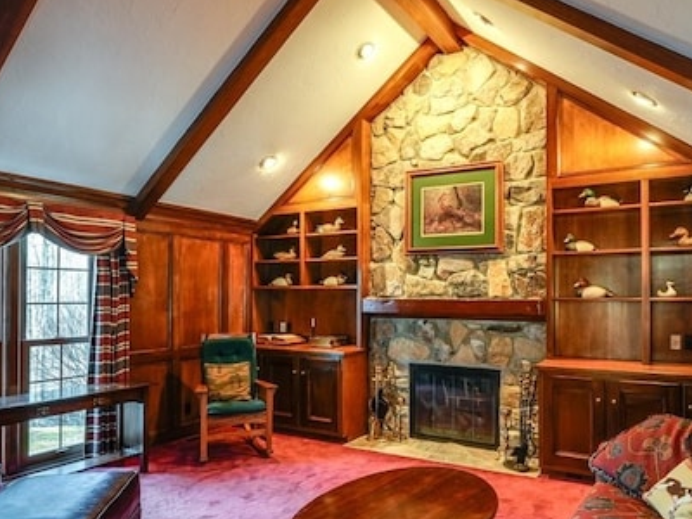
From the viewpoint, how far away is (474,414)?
4839 mm

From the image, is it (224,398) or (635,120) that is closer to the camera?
(635,120)

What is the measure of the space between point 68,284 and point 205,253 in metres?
1.31

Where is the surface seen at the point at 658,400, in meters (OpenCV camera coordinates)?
(2.23, 1.01, 3.56)

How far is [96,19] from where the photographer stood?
3433 millimetres

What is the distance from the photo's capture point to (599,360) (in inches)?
164

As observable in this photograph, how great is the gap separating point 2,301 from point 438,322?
356 cm

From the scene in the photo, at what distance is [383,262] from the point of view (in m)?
5.40

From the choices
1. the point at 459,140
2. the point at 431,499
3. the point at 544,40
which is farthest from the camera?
the point at 459,140

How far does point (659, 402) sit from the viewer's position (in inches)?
140

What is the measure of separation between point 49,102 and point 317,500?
3.14m

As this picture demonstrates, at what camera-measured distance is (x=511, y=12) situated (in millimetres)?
3373

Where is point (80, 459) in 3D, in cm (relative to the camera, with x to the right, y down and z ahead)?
(-220, 168, 463)

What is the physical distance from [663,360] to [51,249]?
5.04m

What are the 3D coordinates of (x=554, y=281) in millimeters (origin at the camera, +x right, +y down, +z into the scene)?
(1790, 187, 4401)

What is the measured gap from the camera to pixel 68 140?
165 inches

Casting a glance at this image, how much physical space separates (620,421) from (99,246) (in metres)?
4.34

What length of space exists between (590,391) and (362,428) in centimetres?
235

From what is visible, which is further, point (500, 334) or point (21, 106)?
point (500, 334)

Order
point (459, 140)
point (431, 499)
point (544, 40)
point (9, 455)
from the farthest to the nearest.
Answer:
point (459, 140) > point (9, 455) > point (544, 40) > point (431, 499)

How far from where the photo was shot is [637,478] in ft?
8.41

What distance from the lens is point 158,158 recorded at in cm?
477
